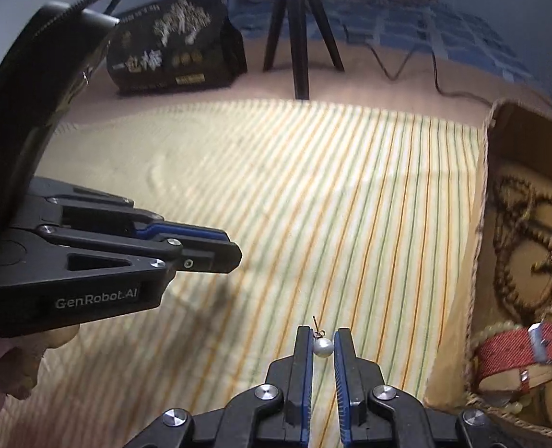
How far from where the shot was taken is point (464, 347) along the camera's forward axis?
8.8cm

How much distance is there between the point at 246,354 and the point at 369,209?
5.23 inches

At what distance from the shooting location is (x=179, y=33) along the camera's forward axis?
341mm

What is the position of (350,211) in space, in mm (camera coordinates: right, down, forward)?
(55, -10, 212)

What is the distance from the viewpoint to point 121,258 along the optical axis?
102 millimetres

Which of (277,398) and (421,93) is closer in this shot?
(277,398)

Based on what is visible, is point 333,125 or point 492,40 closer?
point 333,125

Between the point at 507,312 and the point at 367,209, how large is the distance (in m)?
0.12

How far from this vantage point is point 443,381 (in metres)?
0.10

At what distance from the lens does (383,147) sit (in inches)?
10.03

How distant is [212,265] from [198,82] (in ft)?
1.07

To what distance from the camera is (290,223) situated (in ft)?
0.70

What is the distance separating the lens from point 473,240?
12.2 cm

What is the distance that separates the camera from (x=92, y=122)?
1.296 ft

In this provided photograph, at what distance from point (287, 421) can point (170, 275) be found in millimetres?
77

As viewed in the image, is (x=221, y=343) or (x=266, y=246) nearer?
(x=221, y=343)

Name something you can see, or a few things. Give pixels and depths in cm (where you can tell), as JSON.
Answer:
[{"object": "red woven bracelet", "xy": [527, 348]}, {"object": "cable", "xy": [435, 73]}, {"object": "black printed bag", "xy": [172, 50], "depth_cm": 35.4}, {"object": "black tripod", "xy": [298, 35], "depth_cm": 29.3}, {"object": "cardboard box", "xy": [476, 260], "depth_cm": 11.0}]

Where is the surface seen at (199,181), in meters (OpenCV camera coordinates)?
(-0.069, -0.038, 0.256)
